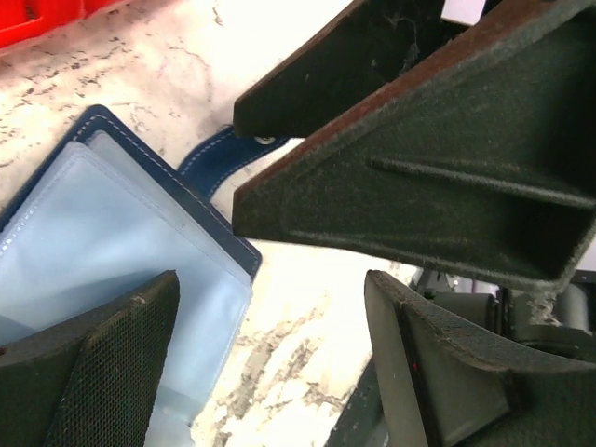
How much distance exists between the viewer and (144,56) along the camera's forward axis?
163mm

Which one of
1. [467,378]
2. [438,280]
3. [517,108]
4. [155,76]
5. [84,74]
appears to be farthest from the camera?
[438,280]

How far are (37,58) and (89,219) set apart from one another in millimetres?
55

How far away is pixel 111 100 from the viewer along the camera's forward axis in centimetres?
14.9

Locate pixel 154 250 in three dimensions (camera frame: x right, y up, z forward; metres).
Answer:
(-0.053, -0.010, 0.147)

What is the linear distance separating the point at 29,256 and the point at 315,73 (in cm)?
11.7

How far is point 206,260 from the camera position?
0.540 ft

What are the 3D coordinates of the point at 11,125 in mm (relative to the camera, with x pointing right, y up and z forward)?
(-88, 30, 122)

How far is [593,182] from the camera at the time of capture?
0.283ft

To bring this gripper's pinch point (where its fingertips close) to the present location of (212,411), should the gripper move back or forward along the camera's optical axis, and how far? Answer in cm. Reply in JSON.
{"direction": "forward", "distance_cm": 2.9}

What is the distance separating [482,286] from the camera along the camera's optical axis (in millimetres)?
396

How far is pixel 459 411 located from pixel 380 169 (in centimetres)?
5.1

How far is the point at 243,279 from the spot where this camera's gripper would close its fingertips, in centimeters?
3.7

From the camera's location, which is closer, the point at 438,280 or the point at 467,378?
the point at 467,378

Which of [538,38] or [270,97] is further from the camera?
[270,97]

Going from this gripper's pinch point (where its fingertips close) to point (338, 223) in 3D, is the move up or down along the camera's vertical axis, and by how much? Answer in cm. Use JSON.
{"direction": "up", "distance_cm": 2.0}

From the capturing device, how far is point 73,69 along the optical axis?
0.14m

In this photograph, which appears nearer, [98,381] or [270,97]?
[98,381]

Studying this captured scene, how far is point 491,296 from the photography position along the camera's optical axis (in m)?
0.36

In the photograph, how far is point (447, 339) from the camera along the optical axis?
3.25 inches

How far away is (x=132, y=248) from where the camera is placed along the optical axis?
0.461 feet

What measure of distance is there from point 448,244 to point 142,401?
0.09 m

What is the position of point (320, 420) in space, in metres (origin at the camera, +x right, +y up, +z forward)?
(0.014, -0.122, 0.248)

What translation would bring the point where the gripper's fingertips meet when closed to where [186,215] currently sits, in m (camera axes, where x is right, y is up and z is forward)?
(-0.037, 0.024, 0.020)

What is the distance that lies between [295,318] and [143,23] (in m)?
0.17

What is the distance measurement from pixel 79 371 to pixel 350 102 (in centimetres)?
13.3

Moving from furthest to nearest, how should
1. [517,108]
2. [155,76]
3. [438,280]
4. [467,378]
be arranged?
[438,280] → [155,76] → [517,108] → [467,378]
